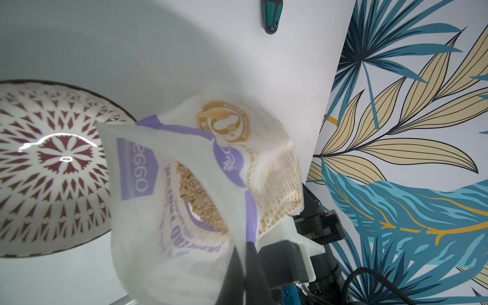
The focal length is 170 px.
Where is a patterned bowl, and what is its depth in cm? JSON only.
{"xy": [55, 212], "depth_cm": 14.1}
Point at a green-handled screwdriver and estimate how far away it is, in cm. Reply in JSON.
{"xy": [272, 15], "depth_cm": 25.0}
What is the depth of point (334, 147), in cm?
57.7
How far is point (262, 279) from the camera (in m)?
0.067
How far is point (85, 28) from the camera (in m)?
0.143
